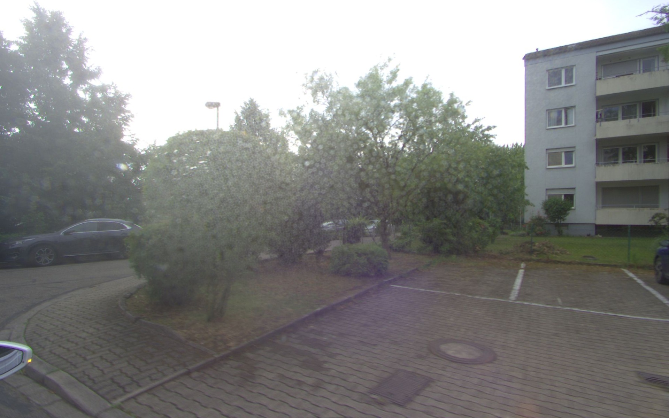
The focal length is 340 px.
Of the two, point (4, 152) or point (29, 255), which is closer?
point (29, 255)

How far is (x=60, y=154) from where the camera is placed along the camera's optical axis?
15.4 m

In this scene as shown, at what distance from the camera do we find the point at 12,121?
1370 cm

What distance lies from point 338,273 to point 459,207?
7171mm

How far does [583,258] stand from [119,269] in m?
14.5

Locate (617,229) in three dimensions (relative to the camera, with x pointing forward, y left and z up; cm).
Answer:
(2361, -1952, -91)

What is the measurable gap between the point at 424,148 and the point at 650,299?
19.3ft

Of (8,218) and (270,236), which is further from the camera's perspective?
(8,218)

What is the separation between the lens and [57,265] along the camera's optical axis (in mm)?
10554

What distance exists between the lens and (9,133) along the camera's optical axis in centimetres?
1551

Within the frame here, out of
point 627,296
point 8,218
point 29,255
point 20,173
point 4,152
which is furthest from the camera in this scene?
point 8,218

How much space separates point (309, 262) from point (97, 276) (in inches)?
229

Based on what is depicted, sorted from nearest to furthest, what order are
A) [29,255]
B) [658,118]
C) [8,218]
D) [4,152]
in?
[29,255] → [4,152] → [8,218] → [658,118]

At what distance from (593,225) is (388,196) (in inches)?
849

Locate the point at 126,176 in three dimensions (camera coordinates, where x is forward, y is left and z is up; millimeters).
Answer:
(17517, 10682, 1926)

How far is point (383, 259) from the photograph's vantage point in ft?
27.8

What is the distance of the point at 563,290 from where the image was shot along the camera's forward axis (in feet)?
24.6

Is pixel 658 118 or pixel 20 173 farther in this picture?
pixel 658 118

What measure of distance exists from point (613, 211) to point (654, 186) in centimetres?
330

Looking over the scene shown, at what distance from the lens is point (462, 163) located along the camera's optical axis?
9.84 m

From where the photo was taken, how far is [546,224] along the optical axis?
76.5 ft

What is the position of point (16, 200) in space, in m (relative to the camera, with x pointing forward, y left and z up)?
(14.88, 13.85, 0.61)

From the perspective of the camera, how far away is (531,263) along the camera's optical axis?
36.2 ft
